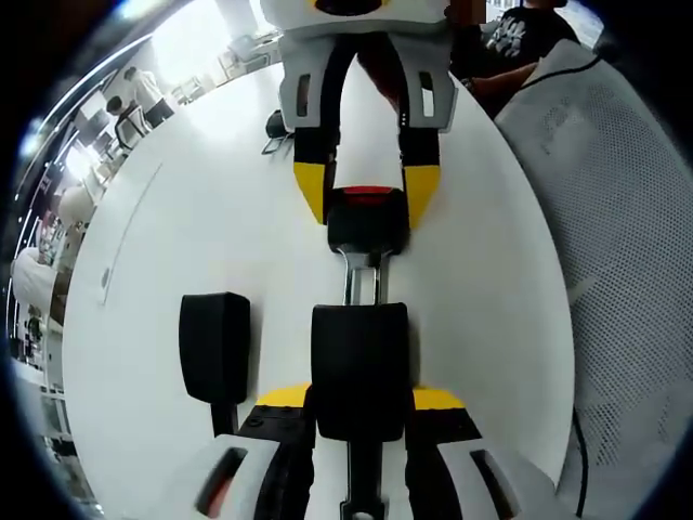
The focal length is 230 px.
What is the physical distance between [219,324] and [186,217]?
0.172 m

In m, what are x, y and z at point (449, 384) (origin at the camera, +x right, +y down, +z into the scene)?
(0.060, 0.071, 0.129)

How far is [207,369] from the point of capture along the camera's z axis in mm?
125

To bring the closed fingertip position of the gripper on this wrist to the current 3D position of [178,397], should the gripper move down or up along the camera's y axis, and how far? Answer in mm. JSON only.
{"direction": "down", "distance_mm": 54}

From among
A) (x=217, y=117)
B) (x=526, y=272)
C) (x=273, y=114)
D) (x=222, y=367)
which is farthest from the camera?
(x=217, y=117)

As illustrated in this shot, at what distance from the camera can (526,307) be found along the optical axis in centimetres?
13.8

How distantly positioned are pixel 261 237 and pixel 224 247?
4.1cm

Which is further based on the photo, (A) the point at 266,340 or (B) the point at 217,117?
(B) the point at 217,117

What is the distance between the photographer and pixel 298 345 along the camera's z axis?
150 mm

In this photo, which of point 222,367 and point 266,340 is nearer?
point 222,367

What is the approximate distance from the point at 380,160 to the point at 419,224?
8.0cm

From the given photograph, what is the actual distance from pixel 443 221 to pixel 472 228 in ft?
0.082

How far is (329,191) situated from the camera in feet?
0.479

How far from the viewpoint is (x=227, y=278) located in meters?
0.175

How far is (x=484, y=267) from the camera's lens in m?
0.153

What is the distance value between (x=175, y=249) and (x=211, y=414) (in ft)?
0.587

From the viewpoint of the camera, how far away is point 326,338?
11.2 centimetres

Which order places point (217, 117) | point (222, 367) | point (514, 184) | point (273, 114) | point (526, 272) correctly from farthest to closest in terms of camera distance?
point (217, 117) → point (273, 114) → point (514, 184) → point (526, 272) → point (222, 367)

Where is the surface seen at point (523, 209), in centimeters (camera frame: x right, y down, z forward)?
(15.3, -6.1, 16.5)

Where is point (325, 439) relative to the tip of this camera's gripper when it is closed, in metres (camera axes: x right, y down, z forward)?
(-0.025, 0.051, 0.009)

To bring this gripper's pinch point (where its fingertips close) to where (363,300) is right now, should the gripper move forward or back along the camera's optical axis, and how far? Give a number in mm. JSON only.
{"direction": "forward", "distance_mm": 40}

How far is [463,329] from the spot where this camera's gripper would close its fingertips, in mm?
76

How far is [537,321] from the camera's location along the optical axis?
13.3 cm

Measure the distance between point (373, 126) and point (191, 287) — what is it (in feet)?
0.845

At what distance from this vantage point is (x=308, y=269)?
169 mm

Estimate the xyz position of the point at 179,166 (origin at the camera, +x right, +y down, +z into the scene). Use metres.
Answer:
(-0.300, -0.184, 0.268)

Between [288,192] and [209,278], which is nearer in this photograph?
[209,278]
